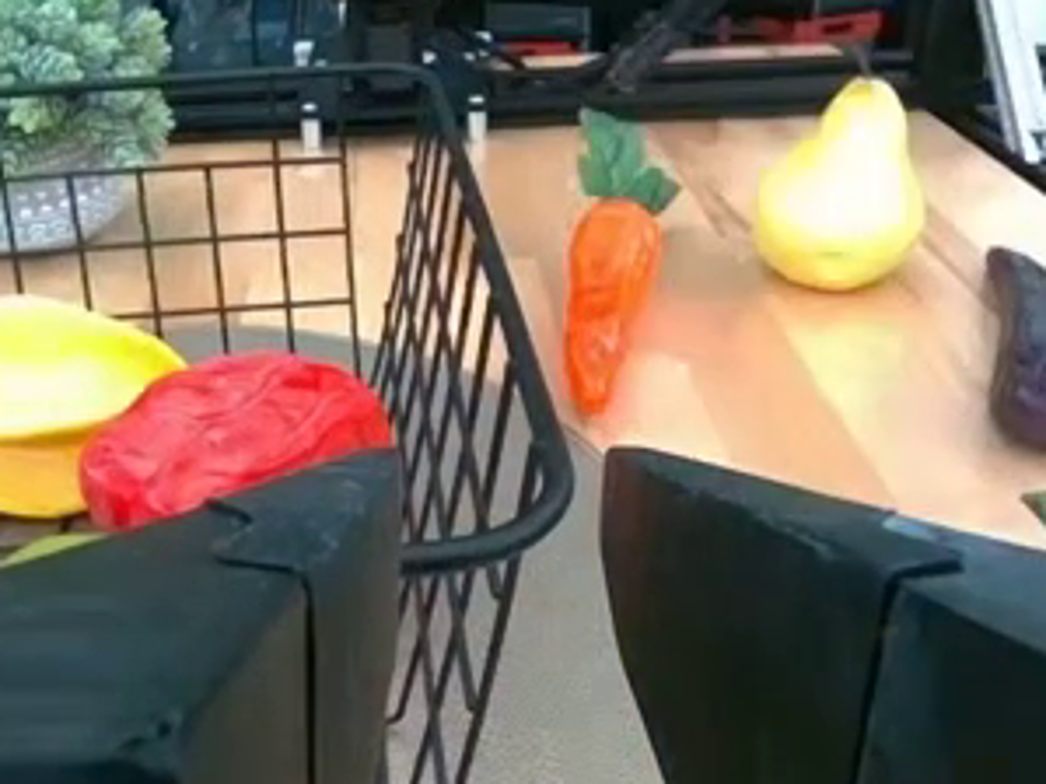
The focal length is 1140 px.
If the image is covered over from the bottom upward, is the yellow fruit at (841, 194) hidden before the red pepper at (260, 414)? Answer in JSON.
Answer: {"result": "no"}
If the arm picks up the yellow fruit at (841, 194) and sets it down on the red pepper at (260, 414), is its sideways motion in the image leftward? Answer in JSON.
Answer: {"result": "yes"}
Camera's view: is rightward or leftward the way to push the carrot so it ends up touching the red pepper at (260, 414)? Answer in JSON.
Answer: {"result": "leftward"}
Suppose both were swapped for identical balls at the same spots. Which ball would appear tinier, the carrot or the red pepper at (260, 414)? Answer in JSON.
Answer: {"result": "the carrot"}
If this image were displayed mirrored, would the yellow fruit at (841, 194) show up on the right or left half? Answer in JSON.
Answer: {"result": "left"}
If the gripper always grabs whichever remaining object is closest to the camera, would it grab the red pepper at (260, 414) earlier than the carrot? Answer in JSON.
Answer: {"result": "yes"}
